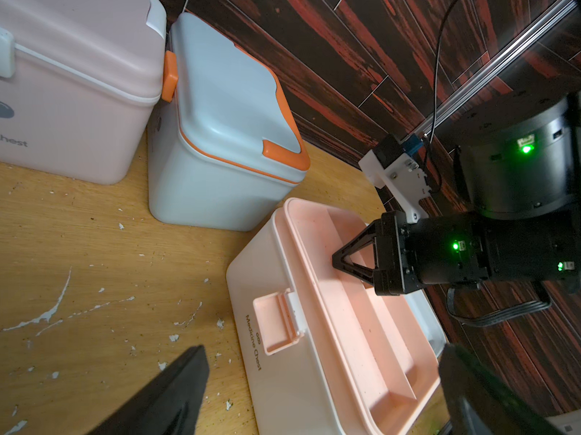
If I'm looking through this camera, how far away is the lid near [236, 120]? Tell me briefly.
Roughly 25.4 cm.
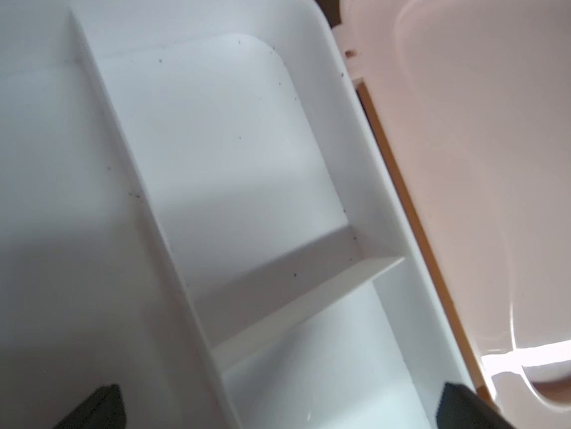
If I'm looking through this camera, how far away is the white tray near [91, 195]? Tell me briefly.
Roughly 11.2 cm.
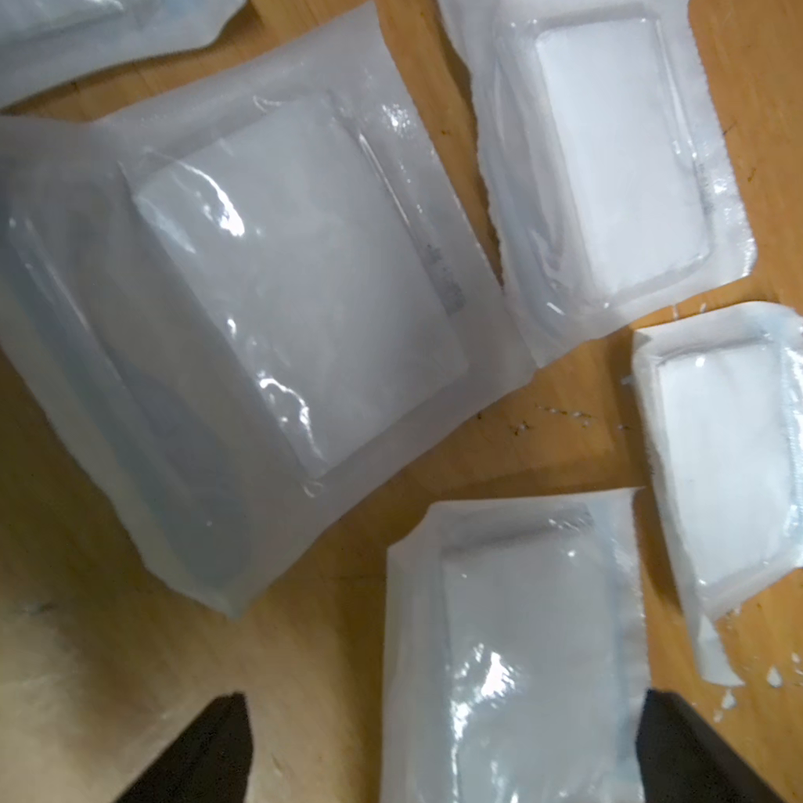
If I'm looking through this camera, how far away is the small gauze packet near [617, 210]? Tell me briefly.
Roughly 16.8 cm.
